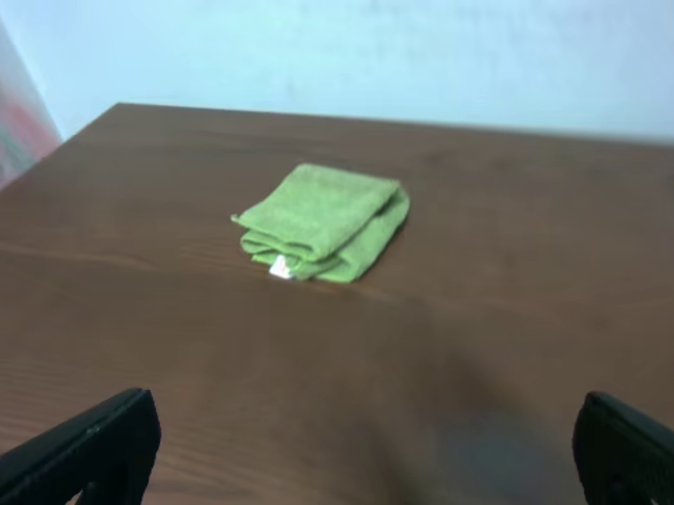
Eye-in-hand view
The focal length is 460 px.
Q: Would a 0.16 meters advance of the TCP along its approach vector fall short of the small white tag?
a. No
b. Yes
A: b.
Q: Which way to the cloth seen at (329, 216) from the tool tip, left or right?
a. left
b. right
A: a.
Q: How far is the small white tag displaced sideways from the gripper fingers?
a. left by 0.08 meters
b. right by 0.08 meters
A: a.
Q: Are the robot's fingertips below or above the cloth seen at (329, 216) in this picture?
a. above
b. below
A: b.
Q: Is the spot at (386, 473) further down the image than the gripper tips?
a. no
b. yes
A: b.
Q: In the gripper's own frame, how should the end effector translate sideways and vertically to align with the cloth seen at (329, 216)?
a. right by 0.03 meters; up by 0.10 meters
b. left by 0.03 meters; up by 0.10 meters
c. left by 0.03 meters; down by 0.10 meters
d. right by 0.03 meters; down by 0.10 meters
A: c.
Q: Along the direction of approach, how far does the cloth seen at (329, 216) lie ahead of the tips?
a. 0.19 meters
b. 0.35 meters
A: b.
